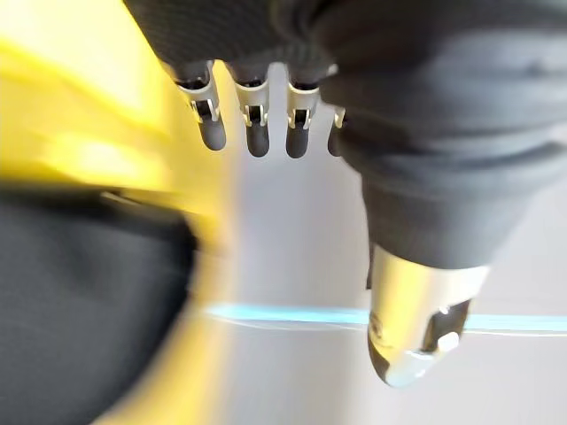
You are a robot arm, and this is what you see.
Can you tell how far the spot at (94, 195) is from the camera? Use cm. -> 11.2
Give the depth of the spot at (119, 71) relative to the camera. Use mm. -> 111
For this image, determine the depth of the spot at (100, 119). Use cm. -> 10.6
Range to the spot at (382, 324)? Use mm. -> 71
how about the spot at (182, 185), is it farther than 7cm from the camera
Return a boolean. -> true
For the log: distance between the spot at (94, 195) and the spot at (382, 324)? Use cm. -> 12.0
